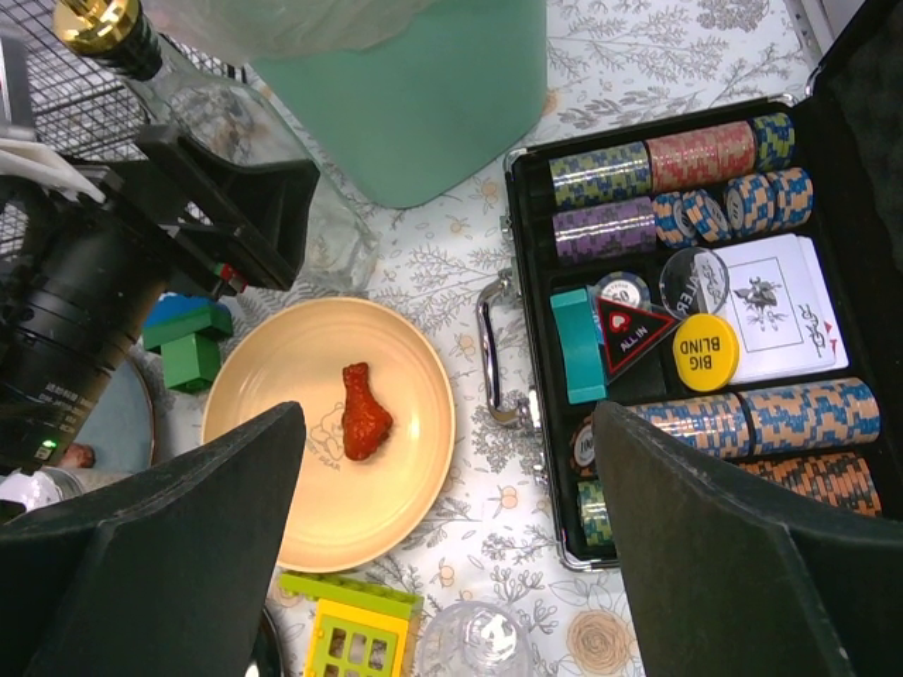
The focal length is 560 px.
Left or right: which way must the jaws travel to line up with the gold cap?
[A] left [B] right
-> A
How far to the left or right of where the gripper is pointing is the poker chip case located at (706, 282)?
[A] right 17 cm [B] left 17 cm
-> A
State whether the yellow plate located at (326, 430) appears left or right of the gripper.
[A] left [B] right
-> A
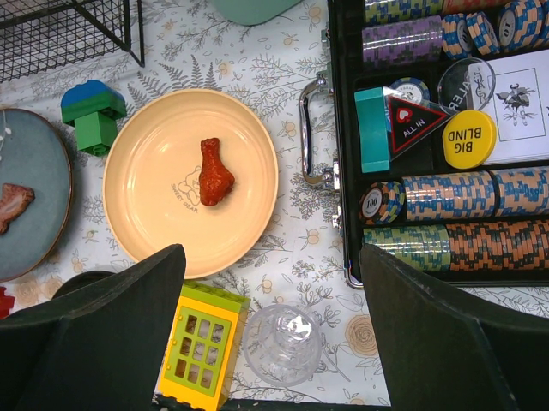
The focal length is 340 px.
Left or right: which way must the jaws travel to line up with the red-edged black triangle?
[A] left [B] right
-> B
How far to the left or right of where the gripper is pointing is the yellow plate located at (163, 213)?
[A] left 12 cm [B] right 12 cm
-> A
State whether the teal block appears left or right of the gripper.
[A] right [B] left
-> A
